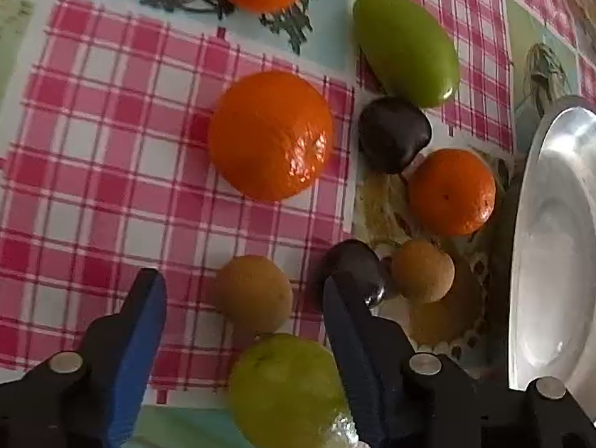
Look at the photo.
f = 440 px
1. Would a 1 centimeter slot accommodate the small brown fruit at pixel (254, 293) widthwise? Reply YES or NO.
NO
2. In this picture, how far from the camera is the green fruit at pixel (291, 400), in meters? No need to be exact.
0.11
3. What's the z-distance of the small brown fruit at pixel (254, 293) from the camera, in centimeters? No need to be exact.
13
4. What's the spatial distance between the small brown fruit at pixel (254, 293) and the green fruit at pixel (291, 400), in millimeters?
34
